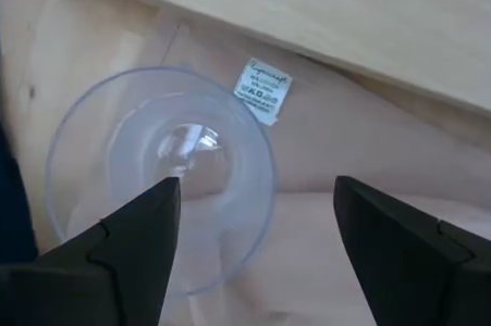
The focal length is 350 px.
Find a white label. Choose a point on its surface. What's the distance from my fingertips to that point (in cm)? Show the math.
Where the fingertips would meet: at (259, 195), depth ≈ 11.0 cm
White label: at (264, 83), depth ≈ 18.6 cm
Ahead = object depth - fingertip depth = 18.6 - 11.0 = 7.6 cm
Right of the fingertips ≈ 0.9 cm
Down from the fingertips ≈ -4.6 cm
Total distance = √(ahead² + right² + down²) = √(7.6² + 0.9² + (-4.6)²) = 8.9 cm
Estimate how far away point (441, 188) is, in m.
0.181
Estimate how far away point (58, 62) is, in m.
0.193
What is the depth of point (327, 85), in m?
0.184
